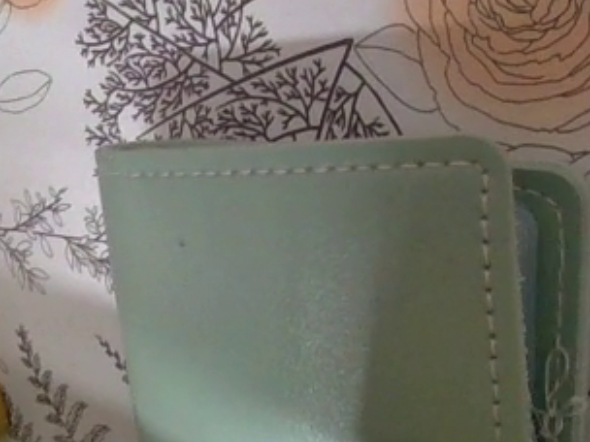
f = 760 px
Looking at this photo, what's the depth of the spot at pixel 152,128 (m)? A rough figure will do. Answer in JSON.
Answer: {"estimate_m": 0.14}
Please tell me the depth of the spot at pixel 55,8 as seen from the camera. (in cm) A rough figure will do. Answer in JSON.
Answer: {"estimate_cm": 15}
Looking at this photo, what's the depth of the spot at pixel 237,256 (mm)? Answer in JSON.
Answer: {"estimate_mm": 108}
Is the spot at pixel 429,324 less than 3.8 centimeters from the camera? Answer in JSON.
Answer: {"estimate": false}
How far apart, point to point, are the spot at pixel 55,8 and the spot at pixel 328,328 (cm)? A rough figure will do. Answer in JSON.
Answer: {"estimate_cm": 9}
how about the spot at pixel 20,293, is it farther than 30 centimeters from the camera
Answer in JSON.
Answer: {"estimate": false}
